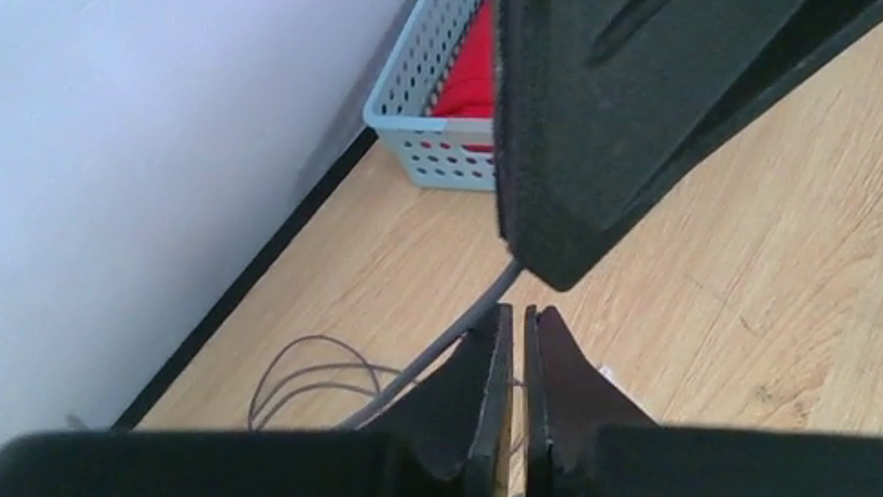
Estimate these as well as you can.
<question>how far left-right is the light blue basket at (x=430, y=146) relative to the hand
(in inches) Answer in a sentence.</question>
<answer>To be in line with the light blue basket at (x=430, y=146), the fingertips should slide 2.0 in to the left.</answer>
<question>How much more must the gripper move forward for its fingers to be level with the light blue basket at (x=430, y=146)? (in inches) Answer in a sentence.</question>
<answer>Projected onto the approach axis, the distance from the fingertips to the light blue basket at (x=430, y=146) comes to 10.9 in.</answer>
